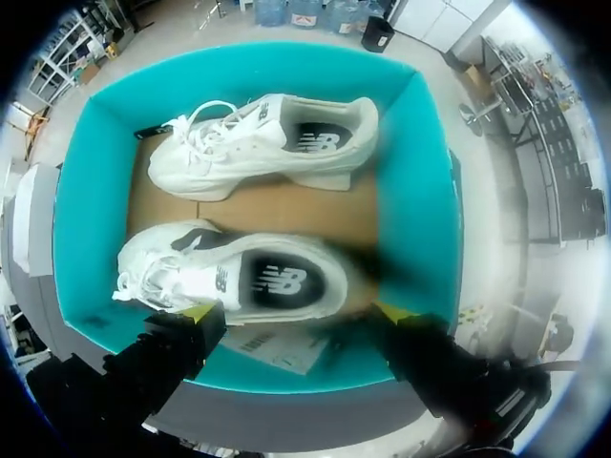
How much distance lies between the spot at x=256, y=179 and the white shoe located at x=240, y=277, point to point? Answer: Somewhere around 14.6 cm.
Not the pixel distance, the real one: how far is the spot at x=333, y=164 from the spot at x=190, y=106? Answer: 20.2 cm or so.
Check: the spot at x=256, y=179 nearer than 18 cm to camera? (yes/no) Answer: No
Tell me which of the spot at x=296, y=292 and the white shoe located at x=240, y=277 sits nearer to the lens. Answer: The white shoe located at x=240, y=277 is nearer the lens.
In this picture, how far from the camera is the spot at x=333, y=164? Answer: The spot at x=333, y=164 sits about 19.5 cm away.
